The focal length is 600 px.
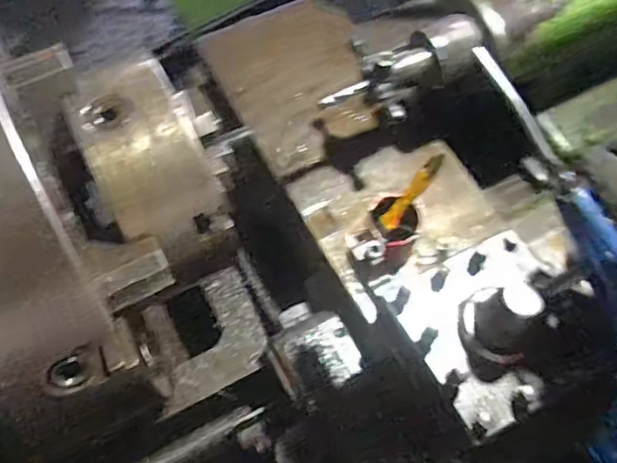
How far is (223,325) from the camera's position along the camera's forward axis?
0.874 m

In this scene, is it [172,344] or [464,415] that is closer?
[464,415]

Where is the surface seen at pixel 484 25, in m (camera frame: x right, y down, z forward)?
(0.186, -0.217, 0.628)

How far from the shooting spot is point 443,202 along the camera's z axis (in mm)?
746

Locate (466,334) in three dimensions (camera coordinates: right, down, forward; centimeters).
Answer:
(12.8, 8.4, 48.3)

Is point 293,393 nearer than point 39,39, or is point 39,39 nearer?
point 293,393

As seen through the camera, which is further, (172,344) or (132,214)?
(172,344)

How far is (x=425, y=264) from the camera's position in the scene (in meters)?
0.640

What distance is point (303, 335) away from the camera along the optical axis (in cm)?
70.2

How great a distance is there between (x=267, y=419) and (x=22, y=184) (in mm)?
490

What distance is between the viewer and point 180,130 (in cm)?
48.5

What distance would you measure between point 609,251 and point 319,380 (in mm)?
382

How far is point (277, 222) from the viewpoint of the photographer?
0.837 m

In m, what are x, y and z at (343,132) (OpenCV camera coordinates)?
(0.046, -0.128, 0.774)

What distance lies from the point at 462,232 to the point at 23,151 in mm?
507

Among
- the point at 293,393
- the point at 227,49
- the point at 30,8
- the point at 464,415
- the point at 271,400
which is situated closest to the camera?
the point at 464,415

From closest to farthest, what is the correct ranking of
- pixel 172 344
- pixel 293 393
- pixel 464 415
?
pixel 464 415 < pixel 293 393 < pixel 172 344

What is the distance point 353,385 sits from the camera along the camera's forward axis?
68.7 cm

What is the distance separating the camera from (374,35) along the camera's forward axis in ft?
2.855

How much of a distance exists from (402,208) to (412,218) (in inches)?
0.84

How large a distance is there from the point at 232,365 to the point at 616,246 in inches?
23.55

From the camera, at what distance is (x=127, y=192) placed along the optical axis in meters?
0.480

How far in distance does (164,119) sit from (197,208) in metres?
0.077
